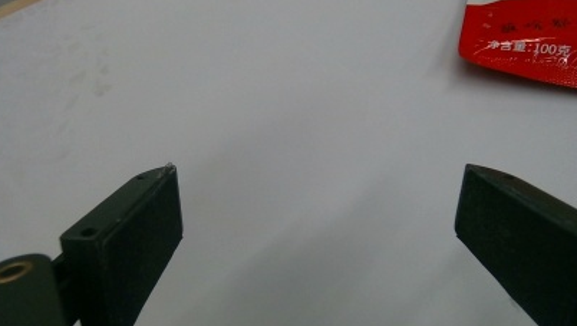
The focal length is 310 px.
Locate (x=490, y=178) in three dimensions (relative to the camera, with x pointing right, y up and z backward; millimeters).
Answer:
(53, -4, -83)

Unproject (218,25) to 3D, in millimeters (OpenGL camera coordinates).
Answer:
(-54, 107, -241)

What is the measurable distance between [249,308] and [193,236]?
0.144ft

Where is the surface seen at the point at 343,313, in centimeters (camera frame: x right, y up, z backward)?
(2.2, -6.0, -12.4)

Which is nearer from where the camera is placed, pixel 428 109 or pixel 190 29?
pixel 428 109

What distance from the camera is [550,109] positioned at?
16.1cm

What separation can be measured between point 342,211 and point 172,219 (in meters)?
0.083

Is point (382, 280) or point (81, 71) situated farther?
point (81, 71)

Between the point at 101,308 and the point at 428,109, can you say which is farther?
the point at 428,109

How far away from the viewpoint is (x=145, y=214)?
2.93 inches

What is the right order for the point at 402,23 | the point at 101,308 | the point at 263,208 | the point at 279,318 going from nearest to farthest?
the point at 101,308, the point at 279,318, the point at 263,208, the point at 402,23

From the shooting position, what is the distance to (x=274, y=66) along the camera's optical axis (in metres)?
0.206

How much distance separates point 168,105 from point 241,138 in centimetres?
6.0

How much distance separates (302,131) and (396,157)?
0.171 ft

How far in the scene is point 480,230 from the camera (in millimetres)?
86

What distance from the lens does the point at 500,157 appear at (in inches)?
5.94

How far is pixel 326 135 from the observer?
171 millimetres

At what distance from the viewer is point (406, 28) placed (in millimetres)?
210

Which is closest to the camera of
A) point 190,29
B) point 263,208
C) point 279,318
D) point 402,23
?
point 279,318

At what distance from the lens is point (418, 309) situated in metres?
0.122

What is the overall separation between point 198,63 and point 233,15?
0.058 m

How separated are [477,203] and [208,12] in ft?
0.799

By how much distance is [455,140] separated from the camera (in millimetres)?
159
